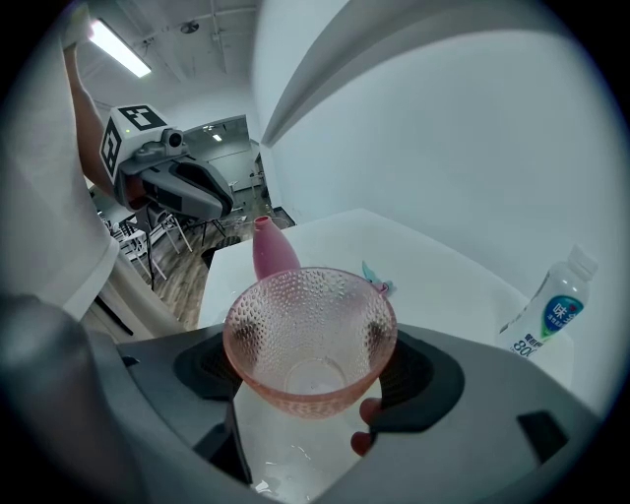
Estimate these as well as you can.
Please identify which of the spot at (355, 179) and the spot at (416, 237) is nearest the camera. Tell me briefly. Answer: The spot at (416, 237).
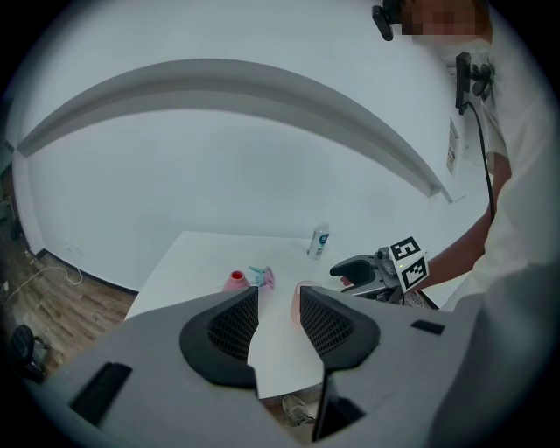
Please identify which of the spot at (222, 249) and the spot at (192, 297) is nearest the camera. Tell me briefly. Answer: The spot at (192, 297).
